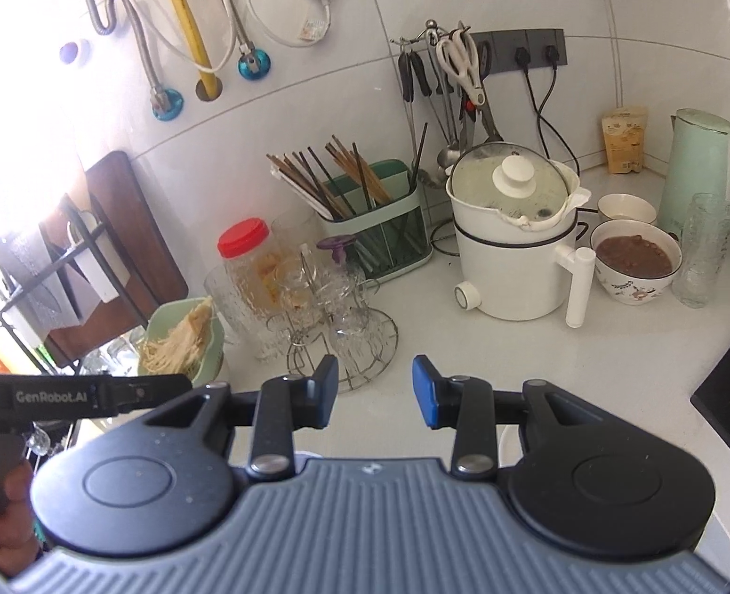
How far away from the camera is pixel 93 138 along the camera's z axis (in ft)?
1.368

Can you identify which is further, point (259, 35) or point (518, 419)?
point (259, 35)

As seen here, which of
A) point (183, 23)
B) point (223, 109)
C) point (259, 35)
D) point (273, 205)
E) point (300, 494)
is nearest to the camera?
point (300, 494)

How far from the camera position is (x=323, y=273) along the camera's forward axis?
18.42 inches

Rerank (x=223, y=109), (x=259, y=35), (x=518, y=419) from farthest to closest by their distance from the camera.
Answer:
(x=223, y=109), (x=259, y=35), (x=518, y=419)

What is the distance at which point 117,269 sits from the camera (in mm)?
437

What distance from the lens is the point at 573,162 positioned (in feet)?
2.248

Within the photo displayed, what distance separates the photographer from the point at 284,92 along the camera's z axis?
482 mm

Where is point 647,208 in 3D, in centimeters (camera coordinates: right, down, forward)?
(49.8, -14.8, 44.6)

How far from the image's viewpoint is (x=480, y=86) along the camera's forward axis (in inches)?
17.32

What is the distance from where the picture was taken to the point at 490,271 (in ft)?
1.358

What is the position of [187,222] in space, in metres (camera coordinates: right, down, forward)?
(-0.319, -0.130, 0.554)

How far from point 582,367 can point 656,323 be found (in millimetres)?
145

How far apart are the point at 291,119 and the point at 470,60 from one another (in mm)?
305

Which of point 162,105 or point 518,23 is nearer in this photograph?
point 162,105

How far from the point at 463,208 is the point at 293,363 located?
0.325 meters

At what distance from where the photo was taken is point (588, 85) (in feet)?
1.910

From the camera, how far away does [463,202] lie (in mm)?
378

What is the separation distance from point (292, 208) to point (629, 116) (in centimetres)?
83.8

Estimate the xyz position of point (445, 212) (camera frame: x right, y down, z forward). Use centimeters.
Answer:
(16.7, -17.4, 69.0)

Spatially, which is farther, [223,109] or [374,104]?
[374,104]

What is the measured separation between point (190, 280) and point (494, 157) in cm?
56.9

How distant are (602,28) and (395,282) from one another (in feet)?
2.698
